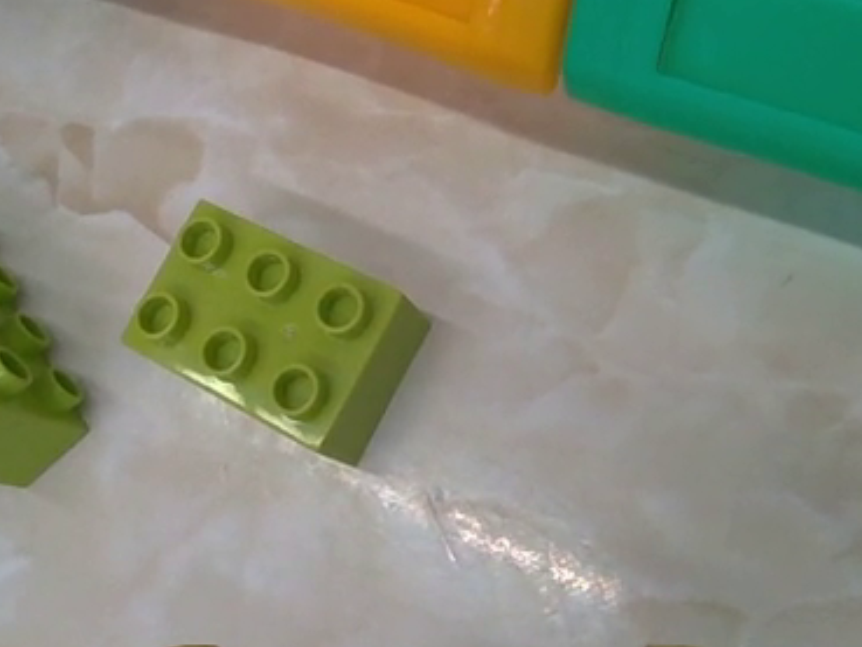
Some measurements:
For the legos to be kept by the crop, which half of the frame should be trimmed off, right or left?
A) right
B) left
A)
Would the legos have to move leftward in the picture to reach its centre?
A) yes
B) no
B)
